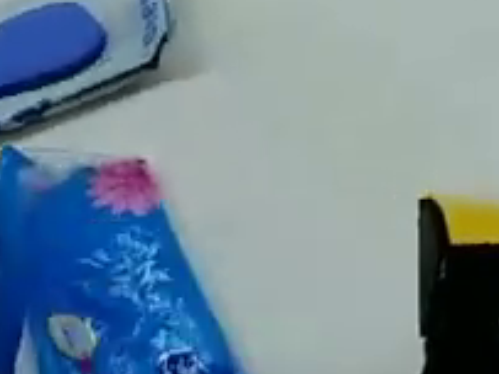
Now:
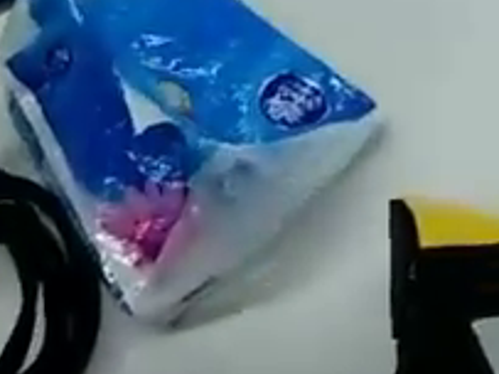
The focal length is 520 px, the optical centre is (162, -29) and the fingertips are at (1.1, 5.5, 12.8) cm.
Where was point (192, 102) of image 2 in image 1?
[96, 350]
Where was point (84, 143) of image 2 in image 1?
[0, 340]
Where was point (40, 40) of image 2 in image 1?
out of view
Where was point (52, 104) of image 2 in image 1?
out of view
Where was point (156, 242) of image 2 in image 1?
out of view
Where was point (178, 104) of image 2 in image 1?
[81, 350]
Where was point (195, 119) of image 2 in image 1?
[91, 371]
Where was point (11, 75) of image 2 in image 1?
out of view
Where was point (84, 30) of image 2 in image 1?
[24, 234]
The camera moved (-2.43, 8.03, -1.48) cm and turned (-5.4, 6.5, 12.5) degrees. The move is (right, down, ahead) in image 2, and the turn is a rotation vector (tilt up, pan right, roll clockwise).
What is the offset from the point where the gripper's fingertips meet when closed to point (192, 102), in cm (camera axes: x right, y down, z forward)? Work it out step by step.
Match in image 1: (96, 350)
Lens distortion: too large to triangulate
Estimated depth ~ 16.4 cm
Right of the camera = (x - centre x) * depth / focal length = (192 - 162) * 16.4 / 520 = 0.9 cm
Down from the camera = (y - centre y) * depth / focal length = (102 - (-29)) * 16.4 / 520 = 4.1 cm
Offset = (right, down, depth) - fingertips = (0.9, 4.1, 16.4) - (1.1, 5.5, 12.8) = (-0.2, -1.4, 3.6) cm
If I closed now, would that point be between the fingertips? no
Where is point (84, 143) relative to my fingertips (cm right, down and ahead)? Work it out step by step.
Match in image 1: (0, 340)
Lens distortion: too large to triangulate
Estimated depth ~ 17.9 cm
Right of the camera ~ -2.8 cm
Down from the camera ~ 6.2 cm
Offset = (right, down, depth) - fingertips = (-2.8, 6.2, 17.9) - (1.1, 5.5, 12.8) = (-3.9, 0.7, 5.1) cm
If I closed now, would that point be between the fingertips? no
